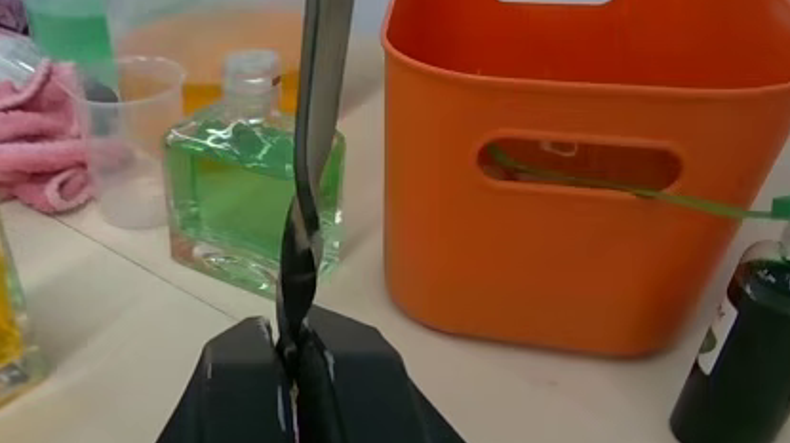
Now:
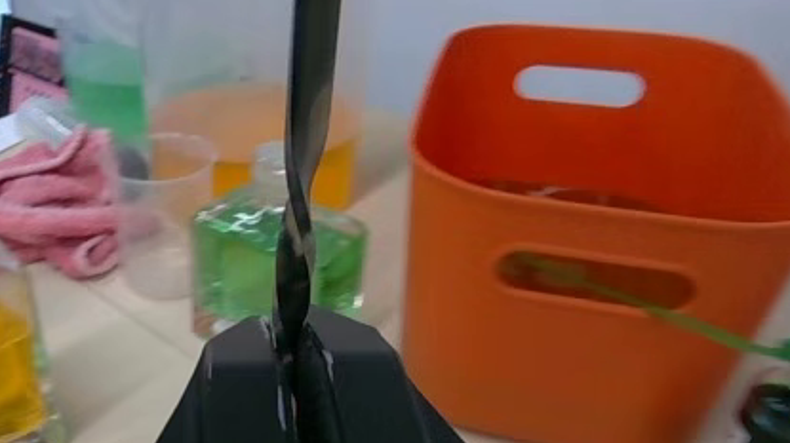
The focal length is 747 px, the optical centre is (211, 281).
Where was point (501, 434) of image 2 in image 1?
[487, 336]
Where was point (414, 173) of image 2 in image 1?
[387, 69]
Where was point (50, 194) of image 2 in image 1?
[17, 131]
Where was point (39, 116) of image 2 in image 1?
[2, 58]
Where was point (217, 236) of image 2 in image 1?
[191, 158]
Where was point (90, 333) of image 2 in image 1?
[67, 267]
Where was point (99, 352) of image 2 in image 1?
[78, 285]
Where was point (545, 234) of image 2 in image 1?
[527, 118]
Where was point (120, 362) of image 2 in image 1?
[100, 293]
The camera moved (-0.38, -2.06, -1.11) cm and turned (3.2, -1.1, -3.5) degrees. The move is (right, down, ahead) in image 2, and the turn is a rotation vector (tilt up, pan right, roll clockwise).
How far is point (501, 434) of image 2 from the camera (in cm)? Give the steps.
Same point in image 1: (487, 336)
Lens distortion: small
With the camera's turn undone = (487, 336) rotated by (-3.2, 1.1, 3.5) degrees = (500, 396)
Parallax in y = 396 - 434 = -38 px
Pixels from centre = 396 - 281 = 115 px
Depth = (focal length * move down - pixels from centre * move ahead) / parallax = (747 * (-2.06) - 115 * (-1.11)) / (-38) = (-1538.82 - (-127.65)) / (-38) = -1411.17 / (-38) = 37.1 cm
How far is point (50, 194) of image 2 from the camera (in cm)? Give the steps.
Same point in image 1: (17, 131)
Lens distortion: small
With the camera's turn undone = (17, 131) rotated by (-3.2, 1.1, 3.5) degrees = (42, 164)
Parallax in y = 164 - 194 = -30 px
Pixels from centre = 164 - 281 = -117 px
Depth = (focal length * move down - pixels from centre * move ahead) / parallax = (747 * (-2.06) - (-117) * (-1.11)) / (-30) = (-1538.82 - 129.87) / (-30) = -1668.69 / (-30) = 55.6 cm
